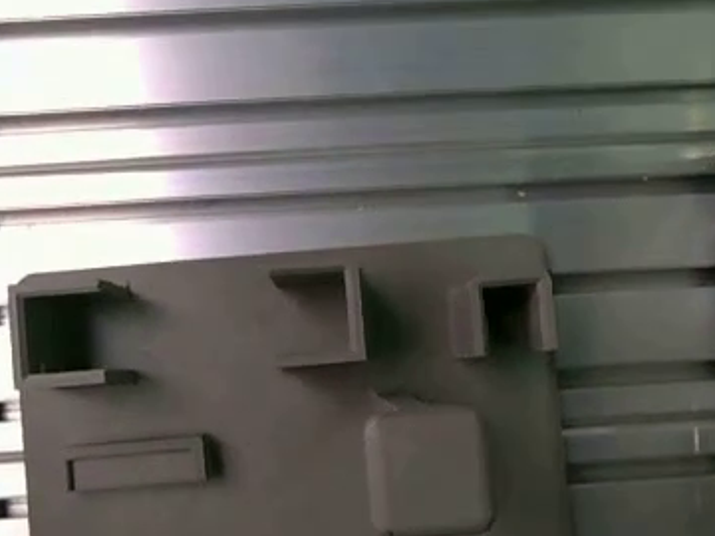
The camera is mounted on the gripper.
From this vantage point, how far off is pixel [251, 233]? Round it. 33 cm.
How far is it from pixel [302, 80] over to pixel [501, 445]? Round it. 17 cm.
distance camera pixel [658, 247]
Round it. 33 cm.
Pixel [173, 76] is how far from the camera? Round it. 34 cm.
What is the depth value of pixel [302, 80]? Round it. 34 cm.
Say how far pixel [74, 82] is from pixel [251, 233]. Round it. 10 cm.
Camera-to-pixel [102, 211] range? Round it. 33 cm.
